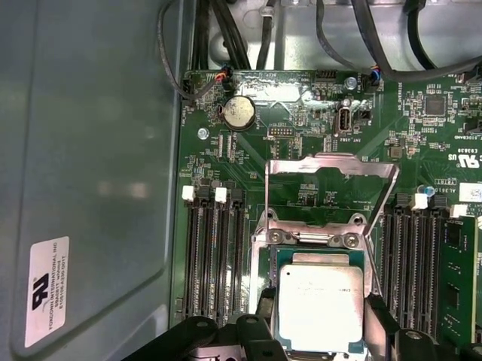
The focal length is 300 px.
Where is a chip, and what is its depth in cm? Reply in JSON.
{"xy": [434, 101], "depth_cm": 18.3}
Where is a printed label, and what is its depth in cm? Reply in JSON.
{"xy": [49, 255], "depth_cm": 9.1}
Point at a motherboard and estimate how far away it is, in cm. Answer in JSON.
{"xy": [312, 116], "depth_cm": 19.1}
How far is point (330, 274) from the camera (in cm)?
15.1
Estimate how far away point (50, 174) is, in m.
0.090
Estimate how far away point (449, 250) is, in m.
0.167
